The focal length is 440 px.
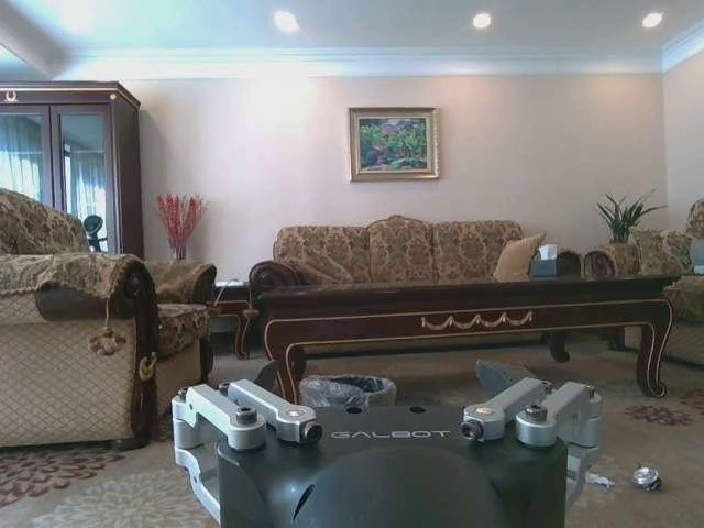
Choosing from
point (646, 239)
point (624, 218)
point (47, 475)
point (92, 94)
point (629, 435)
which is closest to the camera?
point (47, 475)

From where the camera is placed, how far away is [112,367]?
4.727 ft

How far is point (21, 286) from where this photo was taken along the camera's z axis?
1261 mm

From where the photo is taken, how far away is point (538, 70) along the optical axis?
12.835ft

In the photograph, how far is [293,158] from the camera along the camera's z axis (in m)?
3.727

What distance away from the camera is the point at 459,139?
3844 millimetres

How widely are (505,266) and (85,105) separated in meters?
3.360

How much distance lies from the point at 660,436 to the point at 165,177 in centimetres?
366.5

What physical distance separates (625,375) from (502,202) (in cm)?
208.4

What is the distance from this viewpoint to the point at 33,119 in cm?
318.0

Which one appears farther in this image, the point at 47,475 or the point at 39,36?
the point at 39,36

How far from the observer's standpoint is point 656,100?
4.002 metres

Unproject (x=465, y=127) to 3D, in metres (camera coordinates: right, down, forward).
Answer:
(0.998, -1.276, 3.851)

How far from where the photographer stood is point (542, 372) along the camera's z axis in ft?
7.380

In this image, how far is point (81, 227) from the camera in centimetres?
224.1

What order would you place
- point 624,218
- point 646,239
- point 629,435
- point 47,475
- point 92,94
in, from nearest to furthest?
point 47,475, point 629,435, point 646,239, point 92,94, point 624,218

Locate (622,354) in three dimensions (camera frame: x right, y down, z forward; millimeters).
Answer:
(1601, 504, 2570)

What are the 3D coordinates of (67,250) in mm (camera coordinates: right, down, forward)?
(-1321, -93, 1986)

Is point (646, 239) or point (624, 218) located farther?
point (624, 218)

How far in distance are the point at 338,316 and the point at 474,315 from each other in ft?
1.746

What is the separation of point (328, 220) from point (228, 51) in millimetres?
1667

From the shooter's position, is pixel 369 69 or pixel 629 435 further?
pixel 369 69

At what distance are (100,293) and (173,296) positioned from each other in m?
0.861
